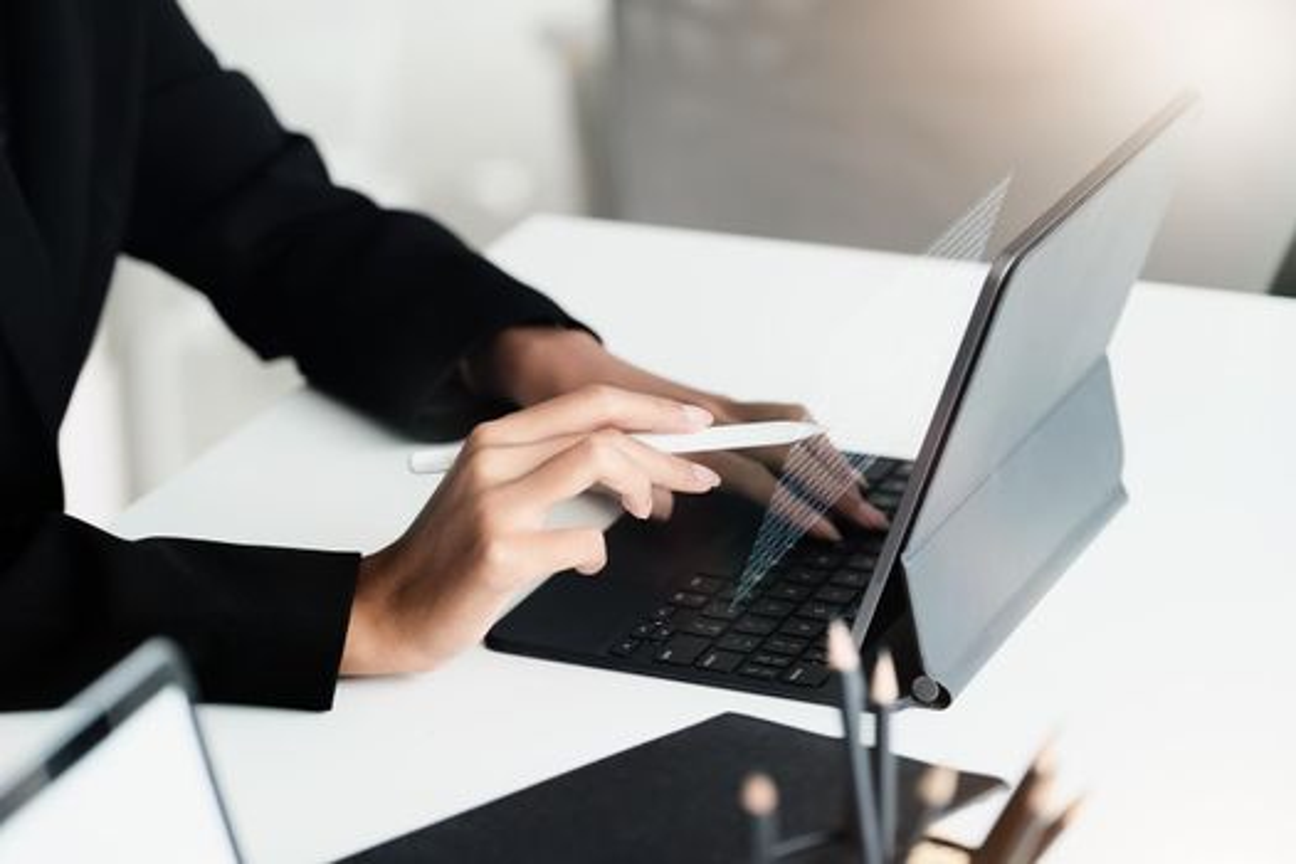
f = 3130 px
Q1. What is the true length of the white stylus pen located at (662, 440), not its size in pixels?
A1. Approximately 0.17 metres.

